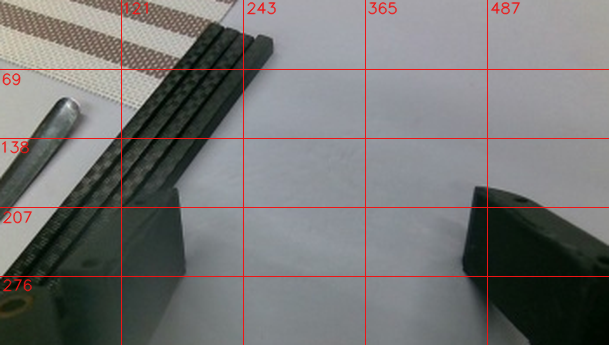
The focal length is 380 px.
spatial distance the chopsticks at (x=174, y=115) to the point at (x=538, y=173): 4.5 inches
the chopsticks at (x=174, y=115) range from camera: 4.7 inches
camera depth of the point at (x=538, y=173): 4.7 inches
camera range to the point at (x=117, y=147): 4.5 inches
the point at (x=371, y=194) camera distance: 4.5 inches
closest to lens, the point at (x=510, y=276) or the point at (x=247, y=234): the point at (x=510, y=276)
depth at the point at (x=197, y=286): 3.9 inches
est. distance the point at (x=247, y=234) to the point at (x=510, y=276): 2.6 inches
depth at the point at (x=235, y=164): 4.6 inches
